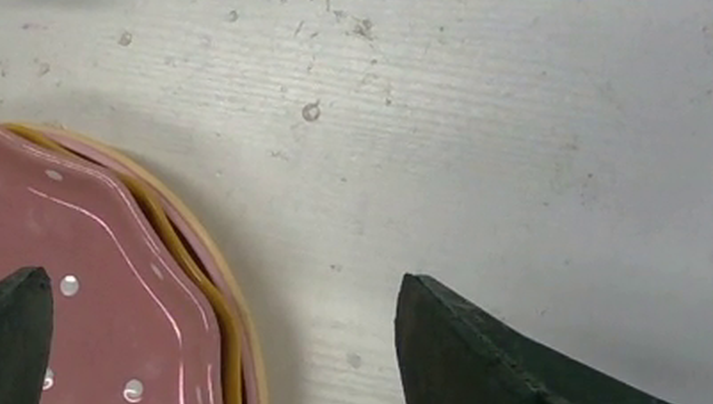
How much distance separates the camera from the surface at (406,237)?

Its depth is about 26.9 centimetres.

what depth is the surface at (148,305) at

23.7 centimetres or so.

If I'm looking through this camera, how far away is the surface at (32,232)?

The depth is 24.2 centimetres.

